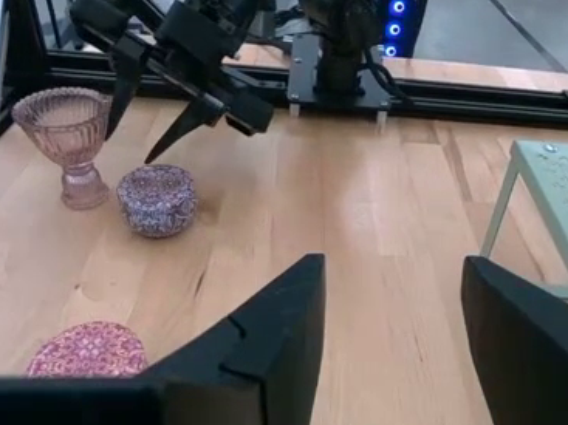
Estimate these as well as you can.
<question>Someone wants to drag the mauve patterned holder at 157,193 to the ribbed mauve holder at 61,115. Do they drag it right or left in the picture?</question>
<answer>left</answer>
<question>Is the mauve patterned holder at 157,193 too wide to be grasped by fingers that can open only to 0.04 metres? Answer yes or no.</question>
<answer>yes</answer>
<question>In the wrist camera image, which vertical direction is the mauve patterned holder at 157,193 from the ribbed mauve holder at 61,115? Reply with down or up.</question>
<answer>down</answer>
